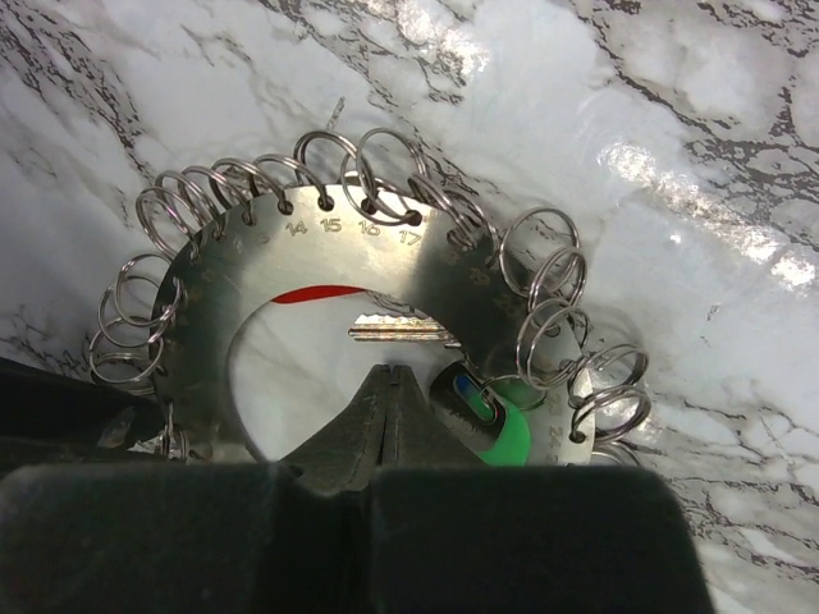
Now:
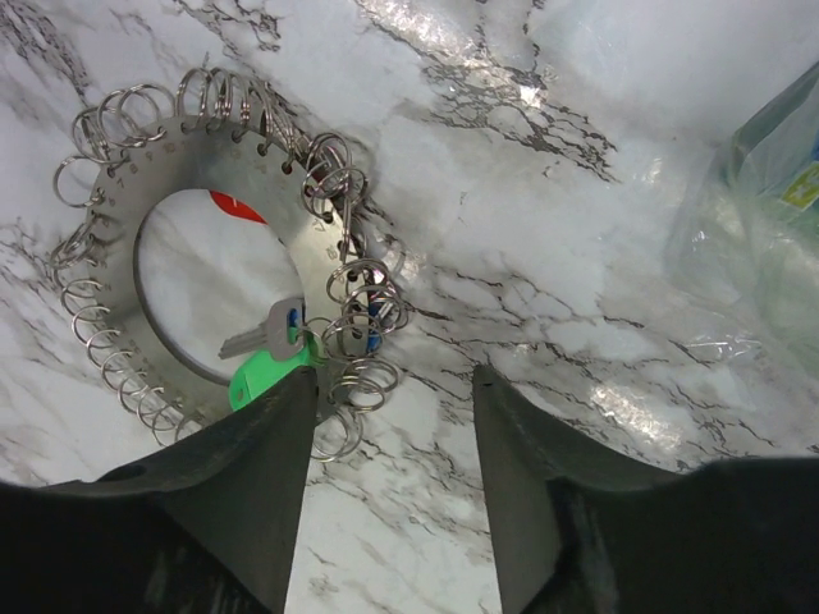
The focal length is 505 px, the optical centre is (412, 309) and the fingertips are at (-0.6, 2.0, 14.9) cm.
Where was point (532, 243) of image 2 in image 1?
[800, 371]
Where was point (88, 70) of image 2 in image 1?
[142, 114]
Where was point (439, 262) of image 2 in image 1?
[662, 389]
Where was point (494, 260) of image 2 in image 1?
[741, 389]
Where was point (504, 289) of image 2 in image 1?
[748, 423]
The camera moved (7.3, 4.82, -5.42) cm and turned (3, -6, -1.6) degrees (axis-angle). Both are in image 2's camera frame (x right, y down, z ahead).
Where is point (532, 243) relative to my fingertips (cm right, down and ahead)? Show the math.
Same point in image 1: (800, 371)
Lens distortion: small
Corrected for the turn = (800, 371) rotated by (-3, 6, 1.6) degrees = (893, 418)
Shift in x = 893 - 532 = 361 px
Pixels from centre = 893 - 412 = 481 px
Depth = (focal length · move right - pixels from centre · move ahead) / shift = (505 · 7.3 - 481 · (-5.42)) / 361 = (3686.5 - (-2607.02)) / 361 = 6293.52 / 361 = 17.4 cm
Right of the camera = (x - centre x) · depth / focal length = (532 - 412) · 17.4 / 505 = 4.1 cm
Down from the camera = (y - centre y) · depth / focal length = (243 - 309) · 17.4 / 505 = -2.3 cm
From the fingertips = (right, down, depth) - fingertips = (4.1, -2.3, 17.4) - (-0.6, 2.0, 14.9) = (4.7, -4.3, 2.5) cm
Would closing now pinch that exact spot? no
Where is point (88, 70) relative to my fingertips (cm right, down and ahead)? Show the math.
Same point in image 1: (142, 114)
Lens distortion: small
Corrected for the turn = (142, 114) rotated by (-3, 6, 1.6) degrees = (215, 146)
Shift in x = 215 - 88 = 127 px
Pixels from centre = 215 - 412 = -197 px
Depth = (focal length · move right - pixels from centre · move ahead) / shift = (505 · 7.3 - (-197) · (-5.42)) / 127 = (3686.5 - 1067.74) / 127 = 2618.76 / 127 = 20.6 cm
Right of the camera ≈ -13.4 cm
Down from the camera ≈ -9.9 cm
From the fingertips = (right, down, depth) - fingertips = (-13.4, -9.9, 20.6) - (-0.6, 2.0, 14.9) = (-12.8, -11.9, 5.7) cm
Would closing now pinch that exact spot? no
